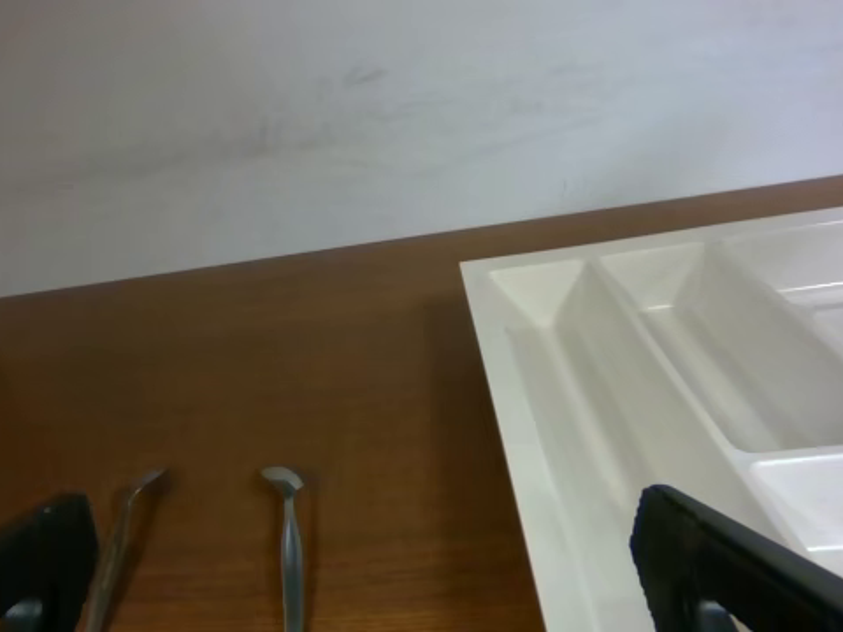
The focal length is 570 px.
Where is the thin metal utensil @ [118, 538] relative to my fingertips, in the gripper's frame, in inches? 5.5 inches left, 7.0 inches down, 6.3 inches forward
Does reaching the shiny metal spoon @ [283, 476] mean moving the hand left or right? left
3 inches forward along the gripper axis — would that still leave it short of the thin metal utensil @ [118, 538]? yes
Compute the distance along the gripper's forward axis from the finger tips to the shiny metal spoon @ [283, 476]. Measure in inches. 7.4 inches
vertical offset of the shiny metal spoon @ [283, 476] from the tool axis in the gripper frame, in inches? 6.2 inches down
